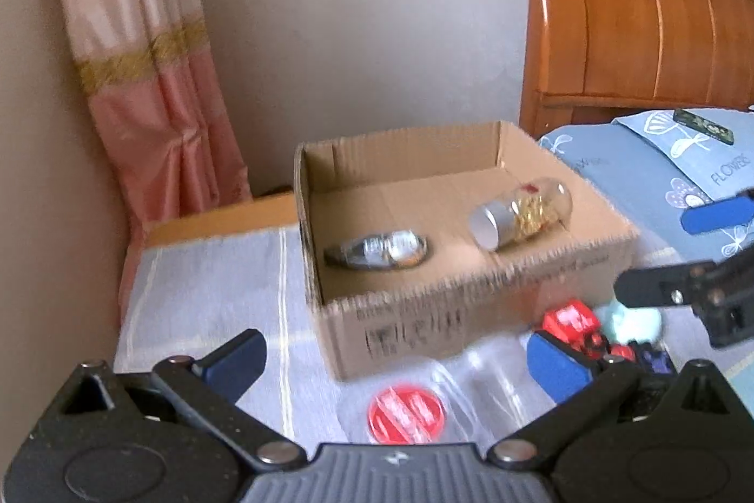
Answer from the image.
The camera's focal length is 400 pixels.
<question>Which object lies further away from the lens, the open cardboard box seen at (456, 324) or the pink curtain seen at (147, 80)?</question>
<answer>pink curtain</answer>
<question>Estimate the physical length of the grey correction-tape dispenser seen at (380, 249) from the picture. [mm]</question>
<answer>90</answer>
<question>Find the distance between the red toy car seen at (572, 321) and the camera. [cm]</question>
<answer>27.4</answer>
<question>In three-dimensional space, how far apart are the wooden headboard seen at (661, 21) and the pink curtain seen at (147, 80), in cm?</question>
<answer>113.6</answer>
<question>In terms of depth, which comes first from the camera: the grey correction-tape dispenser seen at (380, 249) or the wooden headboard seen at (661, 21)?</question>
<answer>grey correction-tape dispenser</answer>
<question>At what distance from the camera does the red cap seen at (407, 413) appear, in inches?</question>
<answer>8.5</answer>
